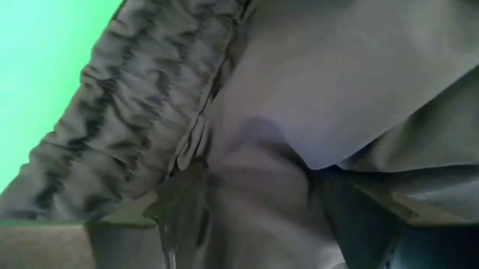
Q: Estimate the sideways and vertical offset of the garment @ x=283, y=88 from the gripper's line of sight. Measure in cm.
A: Right 0.7 cm; up 4.0 cm
